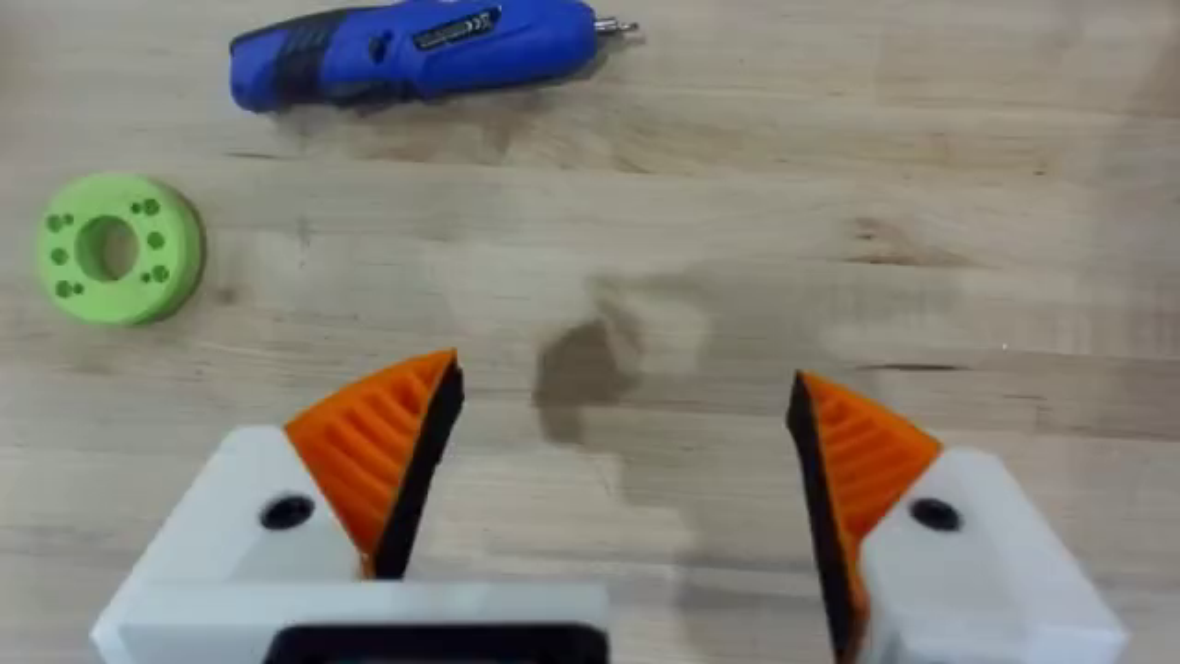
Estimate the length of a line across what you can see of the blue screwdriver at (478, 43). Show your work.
Actual size ≈ 22.2 cm
Opposite edges: (231, 64), (626, 32)
Size in pixels = sqrt((626 - 231)^2 + (64 - 32)^2) = 396 px
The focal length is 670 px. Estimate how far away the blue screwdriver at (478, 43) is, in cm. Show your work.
Distance = focal length * actual size / size in pixels = 670 * 22.2 / 396 = 37.6 cm
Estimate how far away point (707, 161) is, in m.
0.394
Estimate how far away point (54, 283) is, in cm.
38.9
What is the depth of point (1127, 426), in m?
0.380
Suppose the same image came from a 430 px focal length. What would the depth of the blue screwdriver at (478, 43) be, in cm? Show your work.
Distance = focal length * actual size / size in pixels = 430 * 22.2 / 396 = 24.1 cm
